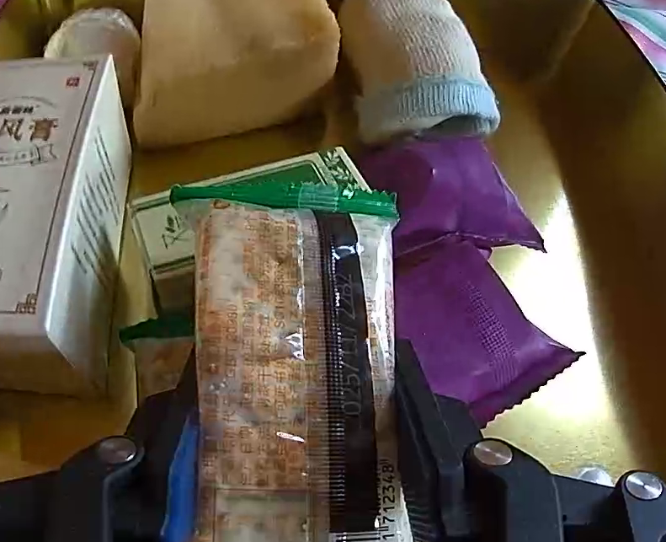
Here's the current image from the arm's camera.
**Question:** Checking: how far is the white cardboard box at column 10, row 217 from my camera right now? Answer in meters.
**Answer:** 0.109 meters

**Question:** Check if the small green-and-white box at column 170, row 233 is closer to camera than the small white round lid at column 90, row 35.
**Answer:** Yep

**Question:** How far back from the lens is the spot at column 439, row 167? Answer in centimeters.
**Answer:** 16.3 centimeters

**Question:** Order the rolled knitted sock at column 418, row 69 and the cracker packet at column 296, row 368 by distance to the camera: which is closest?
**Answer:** The cracker packet

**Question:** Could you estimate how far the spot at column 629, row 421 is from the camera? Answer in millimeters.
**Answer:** 168 millimeters

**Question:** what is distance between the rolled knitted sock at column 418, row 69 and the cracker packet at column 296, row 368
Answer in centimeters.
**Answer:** 12.9 centimeters

